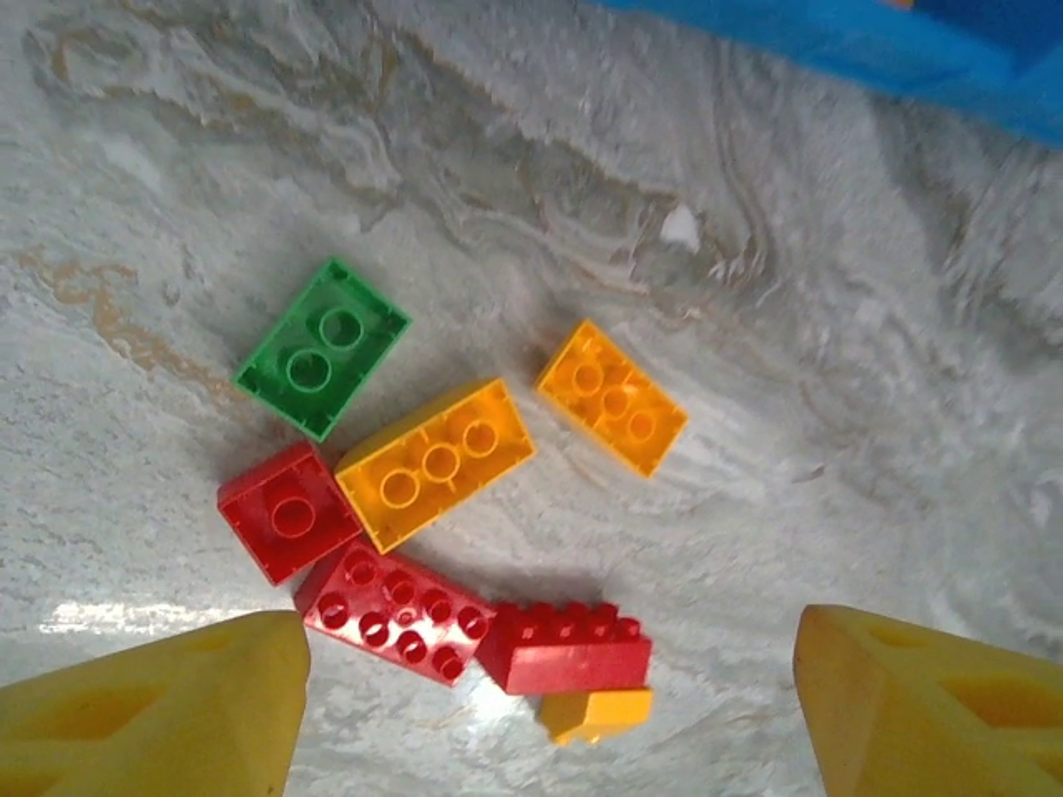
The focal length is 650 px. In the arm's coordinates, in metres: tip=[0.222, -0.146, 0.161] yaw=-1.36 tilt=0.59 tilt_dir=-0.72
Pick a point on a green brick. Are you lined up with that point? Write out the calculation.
Green brick: at (323, 347)
Going straight down, the gripper lands at: (355, 471)
Gap right in the picture ≈ -0.008 m
Gap up in the picture ≈ 0.040 m
Picture right, in the arm's axes = (cos(yaw), sin(yaw)) = (cos(-1.36), sin(-1.36)) = (0.209, -0.978)
Picture up, in the arm's axes = (-sin(yaw), cos(yaw)) = (0.978, 0.209)
Move = gap right * picture right + gap up * picture up = -0.008 * (0.209, -0.978) + 0.040 * (0.978, 0.209) = (0.037, 0.016) m
New position = tip + move = (0.222, -0.146) + (0.037, 0.016) = (0.259, -0.130) m
Distance to move = sqrt(0.037^2 + 0.016^2) = 0.040 m
Lined up (within 0.02 m)? 0.040 >= 0.02, so no
